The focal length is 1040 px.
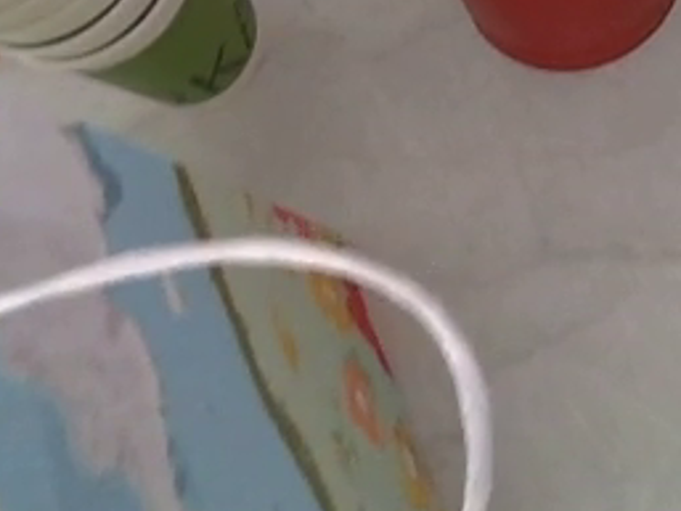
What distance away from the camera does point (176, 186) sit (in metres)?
0.306

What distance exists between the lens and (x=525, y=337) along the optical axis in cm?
41.8

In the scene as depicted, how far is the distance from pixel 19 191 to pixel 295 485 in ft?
0.385

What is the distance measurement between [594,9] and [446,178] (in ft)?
0.338

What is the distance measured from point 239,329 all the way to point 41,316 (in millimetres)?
100

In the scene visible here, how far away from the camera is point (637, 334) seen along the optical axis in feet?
1.328

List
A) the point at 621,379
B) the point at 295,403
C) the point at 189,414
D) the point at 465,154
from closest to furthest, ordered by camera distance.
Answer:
the point at 189,414
the point at 295,403
the point at 621,379
the point at 465,154

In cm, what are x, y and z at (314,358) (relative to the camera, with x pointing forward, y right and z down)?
(35.4, -0.9, 3.4)

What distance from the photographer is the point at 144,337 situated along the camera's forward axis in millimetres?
248

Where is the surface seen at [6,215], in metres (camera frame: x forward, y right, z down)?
(0.214, -0.069, -0.008)

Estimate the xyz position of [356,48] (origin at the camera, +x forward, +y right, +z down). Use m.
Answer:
(0.458, 0.007, -0.092)

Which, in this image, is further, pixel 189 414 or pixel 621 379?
pixel 621 379

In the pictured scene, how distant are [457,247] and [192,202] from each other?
0.151 metres

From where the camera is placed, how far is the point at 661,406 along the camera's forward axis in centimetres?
39.9

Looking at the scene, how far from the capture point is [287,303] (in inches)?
13.87

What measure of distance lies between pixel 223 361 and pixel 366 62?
21.0 centimetres

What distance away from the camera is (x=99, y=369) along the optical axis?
8.79 inches

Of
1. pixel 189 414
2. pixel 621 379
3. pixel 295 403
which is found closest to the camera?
pixel 189 414

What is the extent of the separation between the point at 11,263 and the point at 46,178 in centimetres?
3.3

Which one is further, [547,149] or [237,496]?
[547,149]

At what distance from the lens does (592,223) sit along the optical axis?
0.415m

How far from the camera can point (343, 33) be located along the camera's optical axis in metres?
0.461

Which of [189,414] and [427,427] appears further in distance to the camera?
[427,427]
